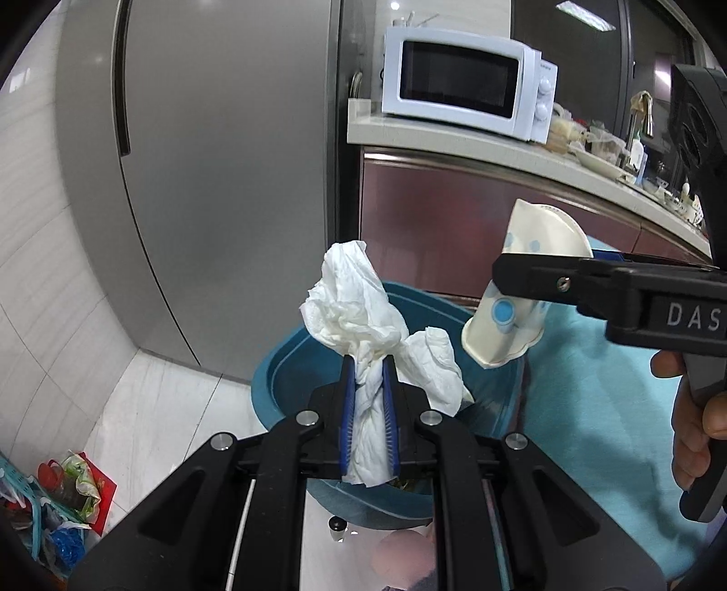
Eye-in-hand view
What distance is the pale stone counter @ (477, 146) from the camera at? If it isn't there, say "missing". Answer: approx. 450 mm
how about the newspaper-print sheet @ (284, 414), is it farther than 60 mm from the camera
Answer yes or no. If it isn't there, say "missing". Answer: missing
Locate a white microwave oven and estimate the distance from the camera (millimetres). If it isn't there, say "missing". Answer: (463, 82), 494 mm
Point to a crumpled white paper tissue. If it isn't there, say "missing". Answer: (358, 309)
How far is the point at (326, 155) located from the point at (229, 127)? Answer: approx. 196 mm
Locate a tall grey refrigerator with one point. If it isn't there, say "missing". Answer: (217, 182)
